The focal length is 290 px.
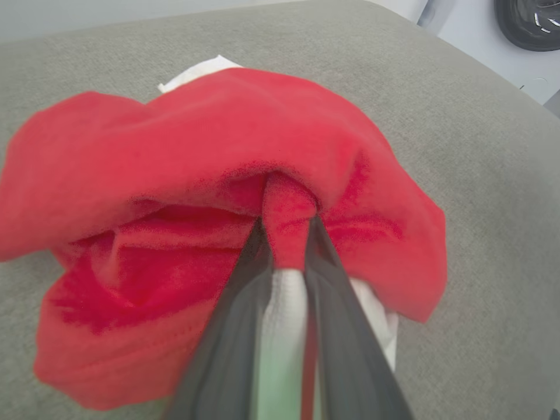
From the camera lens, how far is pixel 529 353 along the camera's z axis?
0.17 metres

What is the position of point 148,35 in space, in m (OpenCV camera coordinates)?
(-0.127, -0.169, 0.279)

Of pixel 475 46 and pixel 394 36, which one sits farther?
pixel 475 46

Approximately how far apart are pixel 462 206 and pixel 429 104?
0.433ft

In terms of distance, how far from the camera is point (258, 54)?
0.28 metres

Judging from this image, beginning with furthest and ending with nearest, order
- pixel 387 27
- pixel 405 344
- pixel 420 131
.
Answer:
1. pixel 387 27
2. pixel 420 131
3. pixel 405 344

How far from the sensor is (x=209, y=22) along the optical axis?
316 mm

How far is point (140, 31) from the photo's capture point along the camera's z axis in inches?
11.13

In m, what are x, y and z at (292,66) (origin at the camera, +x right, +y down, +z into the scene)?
(0.012, -0.142, 0.279)

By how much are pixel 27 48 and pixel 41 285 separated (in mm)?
226

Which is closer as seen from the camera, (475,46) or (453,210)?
(453,210)

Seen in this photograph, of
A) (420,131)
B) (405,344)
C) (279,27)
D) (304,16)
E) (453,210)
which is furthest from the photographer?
(304,16)

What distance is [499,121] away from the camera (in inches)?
12.26

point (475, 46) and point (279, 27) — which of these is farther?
point (475, 46)

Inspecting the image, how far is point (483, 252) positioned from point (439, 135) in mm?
120

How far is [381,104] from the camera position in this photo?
0.883 ft

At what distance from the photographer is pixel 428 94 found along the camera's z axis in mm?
303

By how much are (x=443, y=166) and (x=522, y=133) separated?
6.47 inches

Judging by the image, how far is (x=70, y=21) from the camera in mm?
394

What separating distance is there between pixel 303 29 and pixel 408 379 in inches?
14.35

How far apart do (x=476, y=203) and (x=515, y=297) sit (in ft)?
0.26

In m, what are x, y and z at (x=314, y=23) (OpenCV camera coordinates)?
(0.043, -0.240, 0.356)

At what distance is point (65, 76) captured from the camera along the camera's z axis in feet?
0.73
